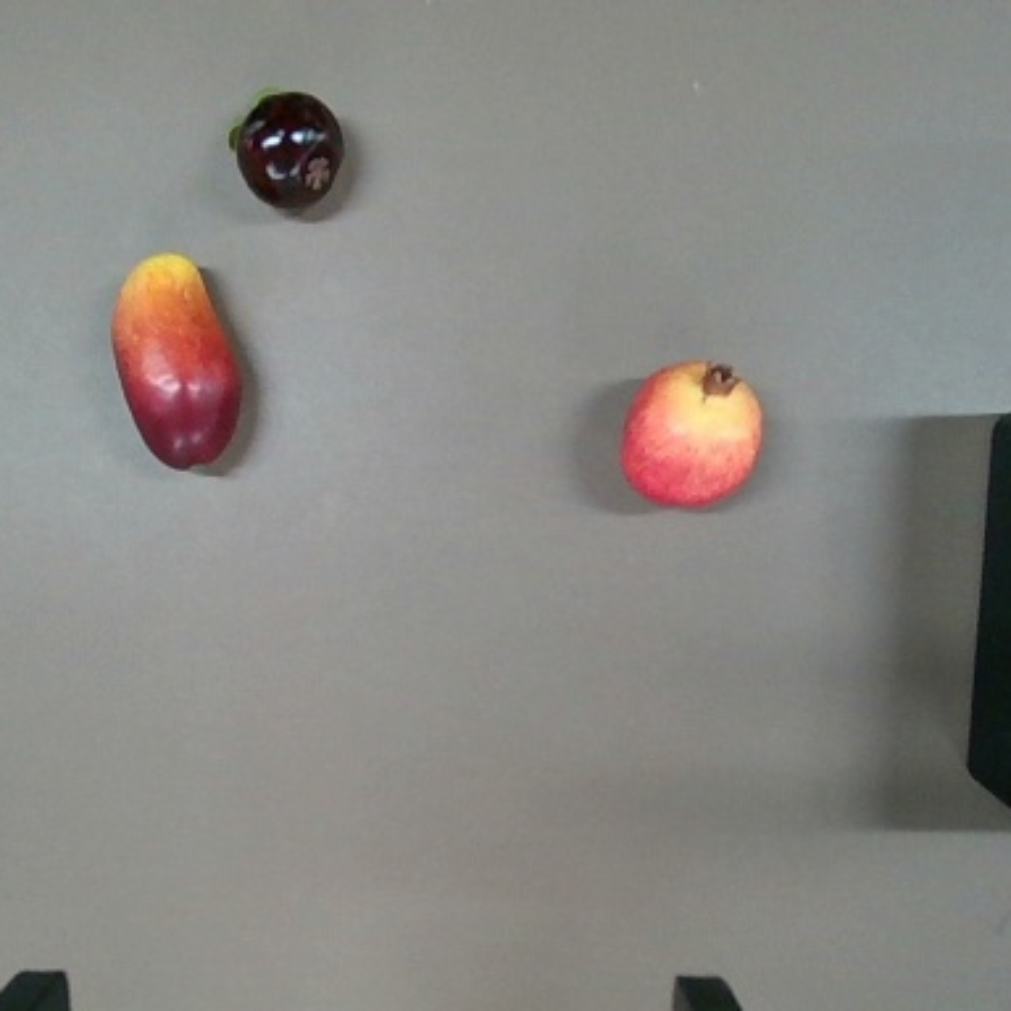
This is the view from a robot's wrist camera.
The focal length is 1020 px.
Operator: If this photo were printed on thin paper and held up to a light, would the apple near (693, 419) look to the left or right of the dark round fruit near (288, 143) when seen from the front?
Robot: Right.
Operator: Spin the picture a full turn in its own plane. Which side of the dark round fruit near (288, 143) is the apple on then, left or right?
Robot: Right.
